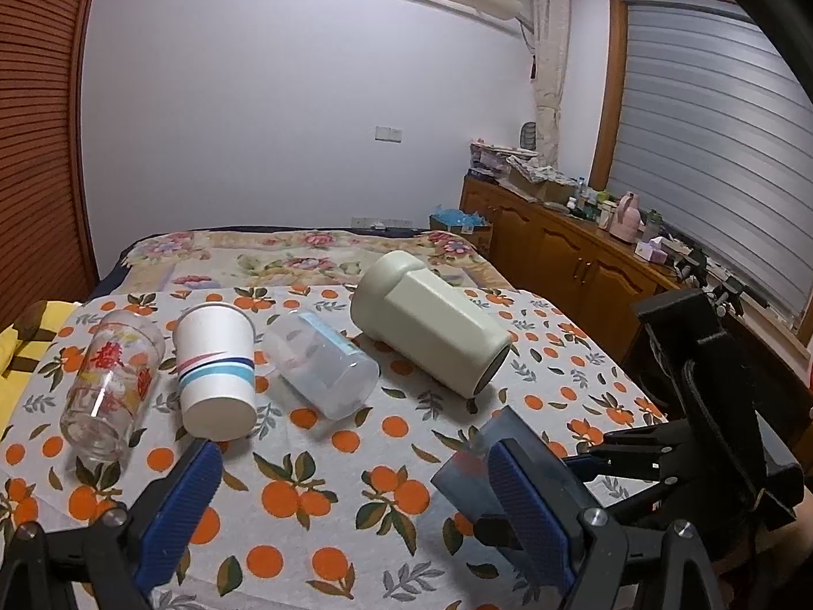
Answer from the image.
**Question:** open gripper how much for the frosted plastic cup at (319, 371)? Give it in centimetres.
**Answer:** 5.4 centimetres

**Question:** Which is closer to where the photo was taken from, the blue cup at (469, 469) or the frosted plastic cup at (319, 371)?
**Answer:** the blue cup

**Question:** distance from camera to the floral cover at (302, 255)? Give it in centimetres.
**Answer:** 121.9 centimetres

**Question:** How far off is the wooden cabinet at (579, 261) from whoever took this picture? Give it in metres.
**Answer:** 1.382 metres

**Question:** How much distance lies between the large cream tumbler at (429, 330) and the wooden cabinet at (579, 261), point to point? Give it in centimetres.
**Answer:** 151.0 centimetres

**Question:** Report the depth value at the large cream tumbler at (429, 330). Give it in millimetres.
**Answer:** 288 millimetres

